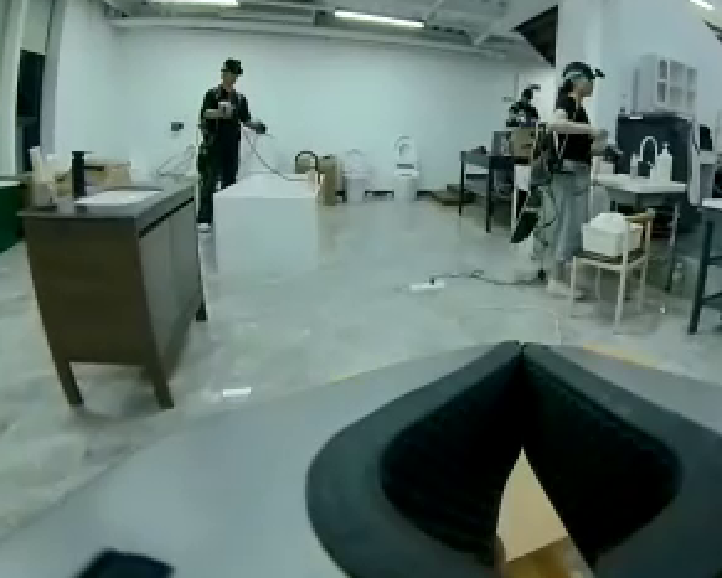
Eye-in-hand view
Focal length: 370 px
measured depth of pixel x=566, y=169:
1.91 m
pixel x=676, y=150 or pixel x=423, y=234 farther away:
pixel x=423, y=234
pixel x=494, y=60 distance from viewpoint:
4.81 m
